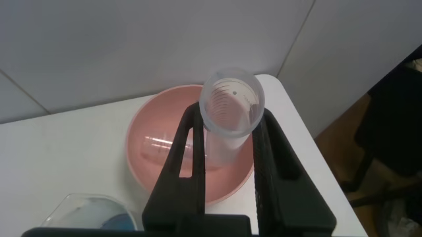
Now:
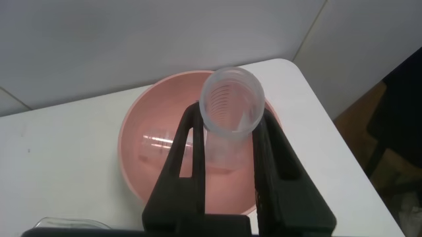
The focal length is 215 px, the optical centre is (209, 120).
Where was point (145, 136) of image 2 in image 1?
[146, 137]
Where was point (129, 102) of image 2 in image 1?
[134, 109]
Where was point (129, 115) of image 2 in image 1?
[135, 119]
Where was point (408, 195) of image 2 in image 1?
[396, 204]
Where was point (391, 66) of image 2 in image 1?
[372, 81]
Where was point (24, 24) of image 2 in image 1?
[54, 45]
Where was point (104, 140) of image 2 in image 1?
[111, 141]
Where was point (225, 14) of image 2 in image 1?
[217, 38]
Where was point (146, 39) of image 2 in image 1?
[150, 57]
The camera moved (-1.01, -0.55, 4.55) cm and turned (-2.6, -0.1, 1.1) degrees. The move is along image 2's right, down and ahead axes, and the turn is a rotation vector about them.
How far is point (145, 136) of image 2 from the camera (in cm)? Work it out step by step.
Match in image 1: (146, 137)
Lens distortion: small
Corrected for the turn = (146, 137) rotated by (2.6, 0.1, -1.1) degrees = (147, 128)
Parallax in y = 128 - 136 = -8 px, too small to triangulate
Depth ≈ 21.4 cm
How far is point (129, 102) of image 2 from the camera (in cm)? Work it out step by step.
Match in image 1: (134, 109)
Lens distortion: small
Corrected for the turn = (134, 109) rotated by (2.6, 0.1, -1.1) degrees = (134, 101)
Parallax in x = 134 - 129 = 5 px, too small to triangulate
Depth ≈ 29.0 cm
